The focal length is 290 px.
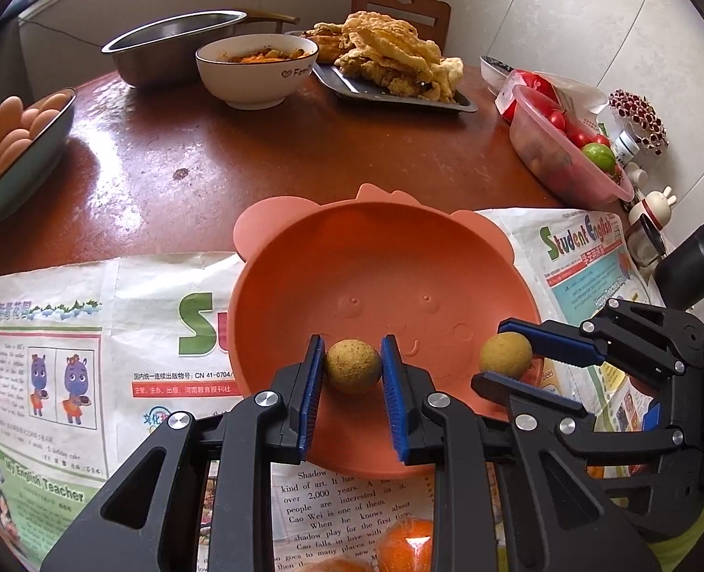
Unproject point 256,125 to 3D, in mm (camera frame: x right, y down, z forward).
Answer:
(-81, -136, 212)

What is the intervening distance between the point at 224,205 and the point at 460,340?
162 mm

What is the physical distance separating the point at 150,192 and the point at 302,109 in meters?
0.160

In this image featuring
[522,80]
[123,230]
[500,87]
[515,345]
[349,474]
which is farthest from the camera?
[500,87]

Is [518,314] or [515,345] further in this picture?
[518,314]

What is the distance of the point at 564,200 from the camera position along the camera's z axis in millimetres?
263

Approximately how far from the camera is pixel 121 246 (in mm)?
136

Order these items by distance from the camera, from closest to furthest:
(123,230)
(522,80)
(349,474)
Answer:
(349,474)
(123,230)
(522,80)

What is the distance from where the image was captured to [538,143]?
0.242m

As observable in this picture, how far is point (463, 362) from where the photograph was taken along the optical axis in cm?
14.5

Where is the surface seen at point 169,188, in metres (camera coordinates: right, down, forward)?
(-0.125, -0.066, 0.163)

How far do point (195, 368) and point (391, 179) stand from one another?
7.19 inches

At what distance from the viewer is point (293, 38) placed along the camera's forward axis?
0.706 feet

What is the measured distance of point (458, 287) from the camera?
16.4 cm

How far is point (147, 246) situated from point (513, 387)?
0.201m

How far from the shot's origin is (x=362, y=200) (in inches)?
5.94

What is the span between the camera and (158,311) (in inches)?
4.75

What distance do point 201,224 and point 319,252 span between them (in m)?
0.077

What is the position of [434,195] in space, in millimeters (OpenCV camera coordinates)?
(64, -69, 211)

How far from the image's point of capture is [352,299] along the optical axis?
149mm

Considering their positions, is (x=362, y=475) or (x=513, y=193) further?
(x=513, y=193)

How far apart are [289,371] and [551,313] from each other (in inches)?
7.43
